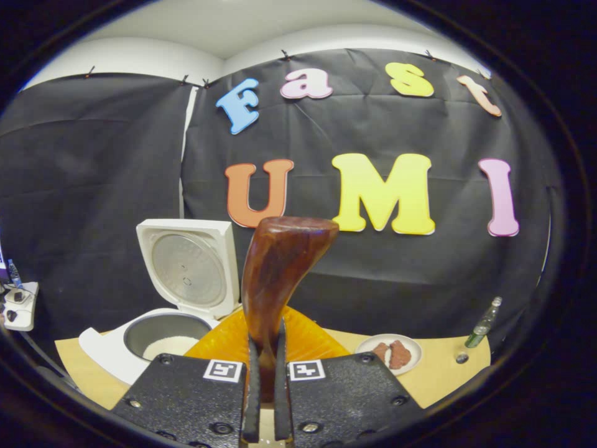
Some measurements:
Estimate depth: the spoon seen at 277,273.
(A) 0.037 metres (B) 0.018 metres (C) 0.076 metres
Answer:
C
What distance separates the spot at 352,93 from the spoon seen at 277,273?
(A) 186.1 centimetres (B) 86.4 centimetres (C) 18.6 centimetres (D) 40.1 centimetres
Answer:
B
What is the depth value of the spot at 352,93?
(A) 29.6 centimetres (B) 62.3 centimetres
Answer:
B
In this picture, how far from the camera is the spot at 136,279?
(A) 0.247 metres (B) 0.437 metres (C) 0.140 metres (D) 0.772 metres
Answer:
D
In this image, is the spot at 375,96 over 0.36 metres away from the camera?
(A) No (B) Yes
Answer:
B
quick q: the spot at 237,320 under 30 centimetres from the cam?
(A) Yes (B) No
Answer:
A
